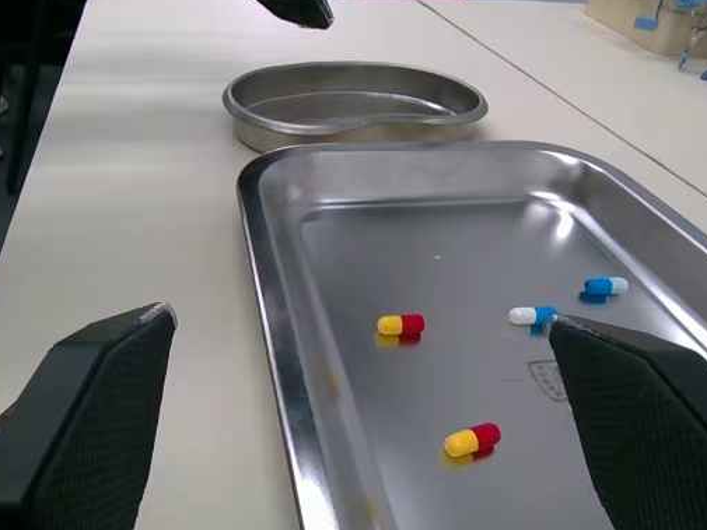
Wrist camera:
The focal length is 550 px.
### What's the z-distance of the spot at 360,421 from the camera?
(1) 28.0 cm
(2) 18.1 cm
2

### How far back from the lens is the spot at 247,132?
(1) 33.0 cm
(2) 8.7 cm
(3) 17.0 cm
1

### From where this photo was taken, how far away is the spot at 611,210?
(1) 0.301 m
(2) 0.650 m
1

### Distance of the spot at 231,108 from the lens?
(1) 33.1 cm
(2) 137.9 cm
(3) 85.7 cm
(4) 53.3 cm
1

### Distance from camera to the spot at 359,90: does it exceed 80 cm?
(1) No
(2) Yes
1

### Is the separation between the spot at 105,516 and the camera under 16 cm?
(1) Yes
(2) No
1

